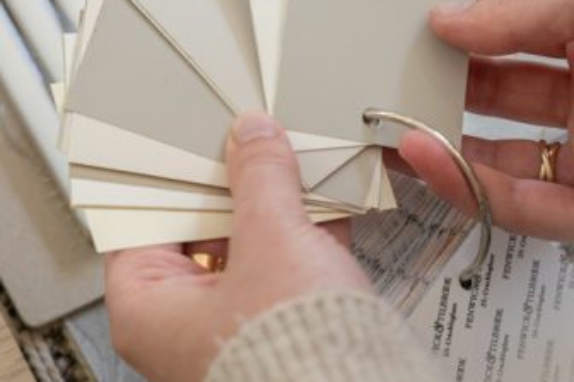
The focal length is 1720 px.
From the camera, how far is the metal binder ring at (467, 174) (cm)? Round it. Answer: ~49 centimetres
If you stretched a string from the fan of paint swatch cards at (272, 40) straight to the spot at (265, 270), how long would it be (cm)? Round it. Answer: ~8 centimetres
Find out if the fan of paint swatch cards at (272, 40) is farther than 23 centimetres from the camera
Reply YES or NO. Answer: YES
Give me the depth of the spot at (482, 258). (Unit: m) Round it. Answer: ~0.51 metres
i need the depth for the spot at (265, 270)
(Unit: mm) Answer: ~450 millimetres
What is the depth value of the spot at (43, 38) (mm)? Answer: ~586 millimetres
